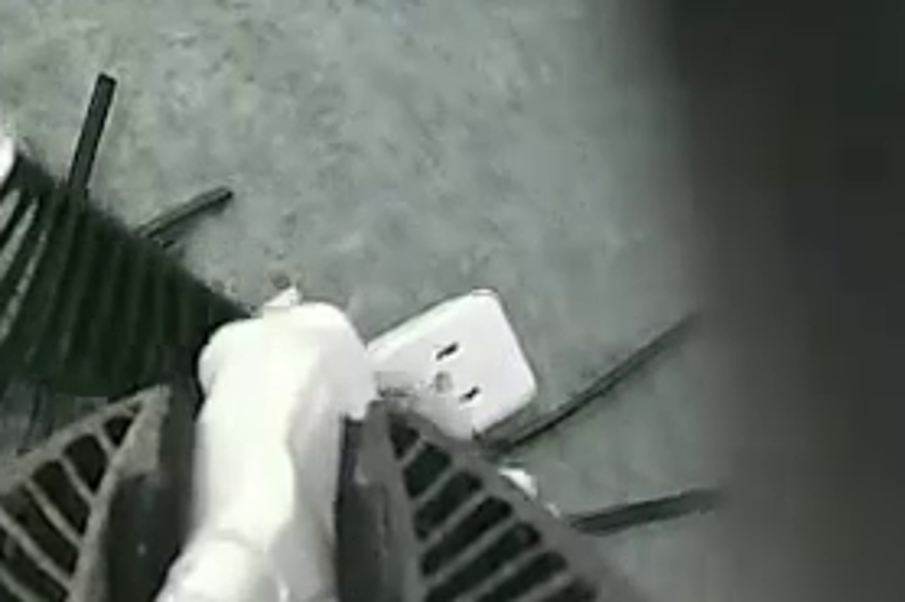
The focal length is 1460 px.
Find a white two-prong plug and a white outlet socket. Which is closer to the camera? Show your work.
White two-prong plug: pixel (242, 502), depth ~ 11.8 cm
White outlet socket: pixel (450, 356), depth ~ 34.9 cm
Compare the depths: 11.8 < 34.9
Closer: white two-prong plug
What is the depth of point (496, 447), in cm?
36.4
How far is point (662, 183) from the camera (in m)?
0.414
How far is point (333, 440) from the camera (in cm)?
12.7
